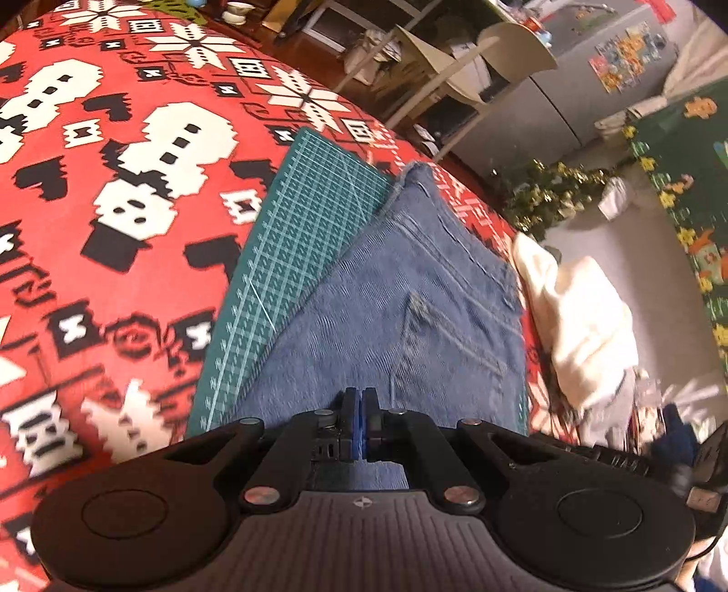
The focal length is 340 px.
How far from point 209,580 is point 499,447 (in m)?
0.077

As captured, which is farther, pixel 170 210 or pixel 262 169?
pixel 262 169

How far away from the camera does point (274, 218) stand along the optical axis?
0.204 m

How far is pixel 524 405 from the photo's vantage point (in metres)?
0.302

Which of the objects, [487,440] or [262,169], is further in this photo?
[262,169]

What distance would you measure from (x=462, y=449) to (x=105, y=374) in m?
0.150

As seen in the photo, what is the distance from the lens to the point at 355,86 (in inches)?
51.99

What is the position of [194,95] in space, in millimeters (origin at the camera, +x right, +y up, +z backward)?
(-129, 171, -195)

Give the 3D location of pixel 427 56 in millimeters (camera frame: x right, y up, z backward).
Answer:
(206, 830, -828)

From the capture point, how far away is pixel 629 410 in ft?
1.288

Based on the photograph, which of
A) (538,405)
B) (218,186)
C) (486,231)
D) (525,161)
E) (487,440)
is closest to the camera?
(487,440)

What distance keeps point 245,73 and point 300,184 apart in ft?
0.465

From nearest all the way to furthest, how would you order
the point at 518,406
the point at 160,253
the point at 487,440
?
the point at 487,440 → the point at 160,253 → the point at 518,406

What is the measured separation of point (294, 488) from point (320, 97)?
13.42 inches

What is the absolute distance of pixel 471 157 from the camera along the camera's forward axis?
157.8 cm

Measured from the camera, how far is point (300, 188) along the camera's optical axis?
22.6 cm

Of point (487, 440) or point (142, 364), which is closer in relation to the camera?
point (487, 440)

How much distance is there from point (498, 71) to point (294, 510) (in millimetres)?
1193

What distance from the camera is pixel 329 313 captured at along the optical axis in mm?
182

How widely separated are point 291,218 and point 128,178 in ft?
0.363

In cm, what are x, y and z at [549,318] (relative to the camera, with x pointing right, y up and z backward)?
(21.9, 0.0, -35.6)

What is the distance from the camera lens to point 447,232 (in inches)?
9.92

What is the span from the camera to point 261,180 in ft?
0.690
